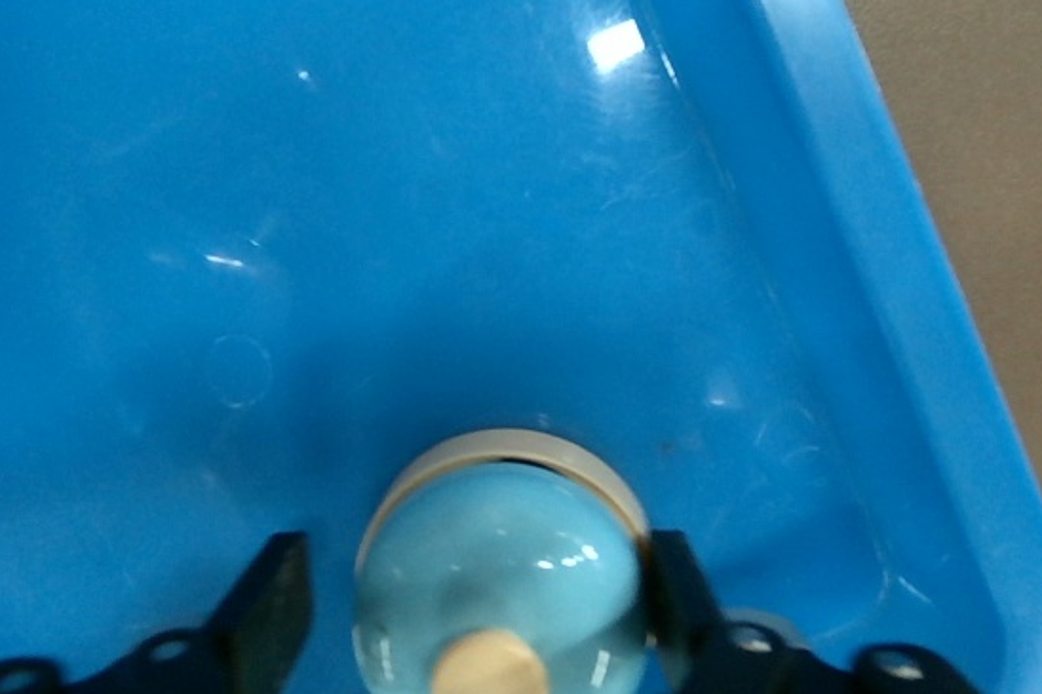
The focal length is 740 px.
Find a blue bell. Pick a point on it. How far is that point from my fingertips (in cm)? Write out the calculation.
Where the fingertips would meet: at (478, 556), depth ≈ 16.4 cm
Blue bell: at (506, 582), depth ≈ 12.7 cm
Forward = object depth − fingertip depth = 12.7 − 16.4 = -3.7 cm
Right of the fingertips ≈ 0.7 cm
Down from the fingertips ≈ -0.9 cm
Total distance = √(forward² + right² + down²) = √((-3.7)² + 0.7² + (-0.9)²) = 3.9 cm
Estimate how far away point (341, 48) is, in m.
0.15
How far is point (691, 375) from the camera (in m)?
0.16
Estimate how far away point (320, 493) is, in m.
0.17
